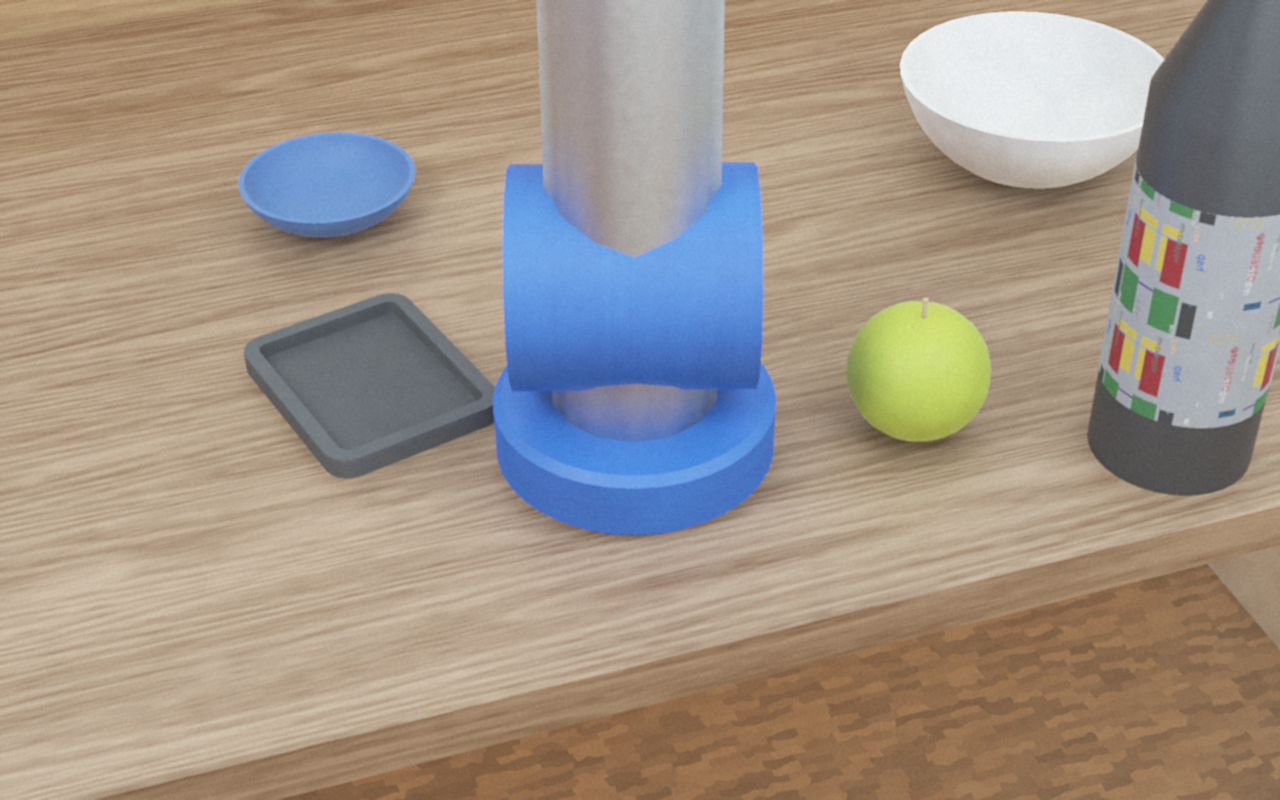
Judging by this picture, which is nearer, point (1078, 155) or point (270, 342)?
point (270, 342)

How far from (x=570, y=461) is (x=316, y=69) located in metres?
0.47

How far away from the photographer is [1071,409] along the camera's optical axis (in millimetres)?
911

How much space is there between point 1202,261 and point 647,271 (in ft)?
0.76

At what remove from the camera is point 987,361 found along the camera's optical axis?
870 millimetres

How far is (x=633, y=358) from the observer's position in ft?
2.62

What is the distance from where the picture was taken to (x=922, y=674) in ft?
6.05

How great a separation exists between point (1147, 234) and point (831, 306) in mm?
218

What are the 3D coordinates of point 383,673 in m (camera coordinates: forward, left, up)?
(0.775, 0.106, -0.113)

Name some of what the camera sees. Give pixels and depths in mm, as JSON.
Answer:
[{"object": "tray", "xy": [370, 384], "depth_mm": 926}]

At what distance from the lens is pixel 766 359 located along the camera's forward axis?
3.101 ft

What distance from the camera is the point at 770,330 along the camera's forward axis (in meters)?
0.96

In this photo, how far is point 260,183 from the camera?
1.06 m

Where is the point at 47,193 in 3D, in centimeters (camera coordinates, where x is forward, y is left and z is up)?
(107.6, 34.0, 11.9)

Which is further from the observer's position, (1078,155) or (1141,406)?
(1078,155)

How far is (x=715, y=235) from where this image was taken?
30.79 inches

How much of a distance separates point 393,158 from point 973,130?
32.5 cm
